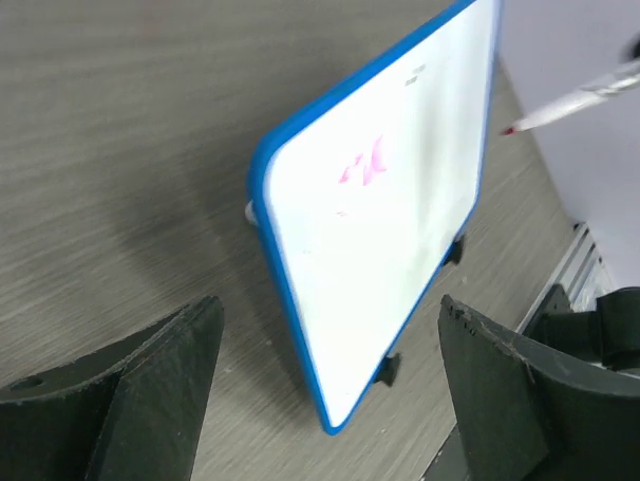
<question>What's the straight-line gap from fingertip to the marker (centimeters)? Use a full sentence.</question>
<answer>Right now, the marker is 16.1 cm from the gripper tips.</answer>
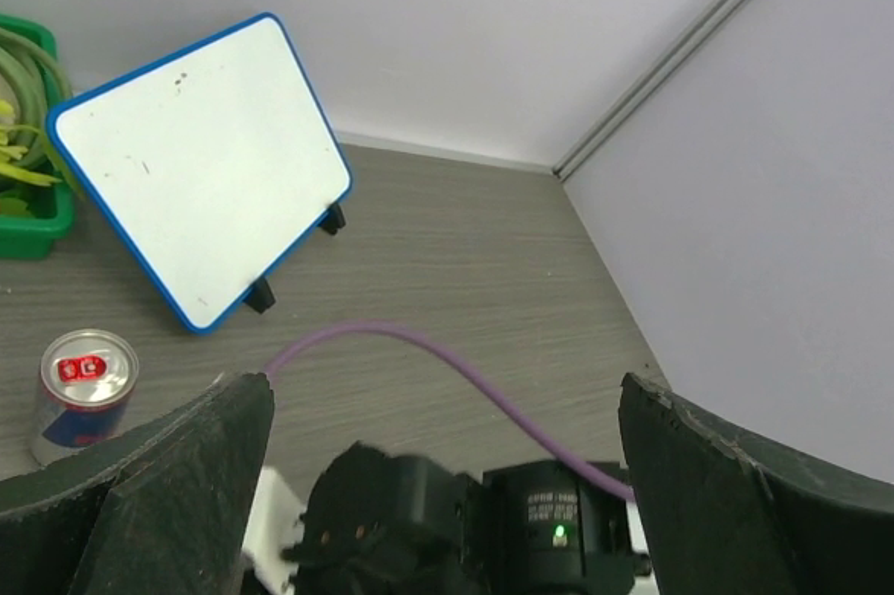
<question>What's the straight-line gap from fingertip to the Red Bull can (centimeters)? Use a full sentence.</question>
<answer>Right now, the Red Bull can is 30.0 cm from the gripper tips.</answer>
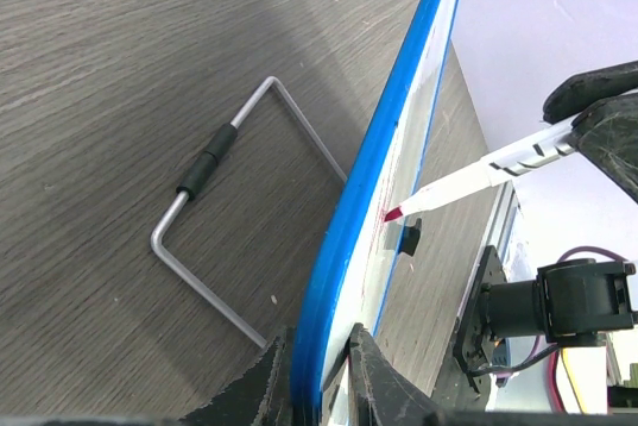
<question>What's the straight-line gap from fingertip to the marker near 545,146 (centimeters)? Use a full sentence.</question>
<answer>Right now, the marker near 545,146 is 8.9 cm from the gripper tips.</answer>
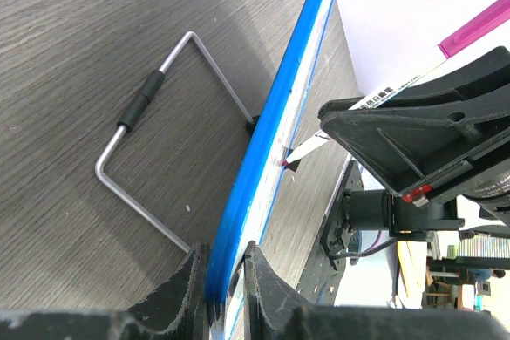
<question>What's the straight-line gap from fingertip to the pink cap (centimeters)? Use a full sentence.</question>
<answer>Right now, the pink cap is 18.7 cm from the gripper tips.</answer>
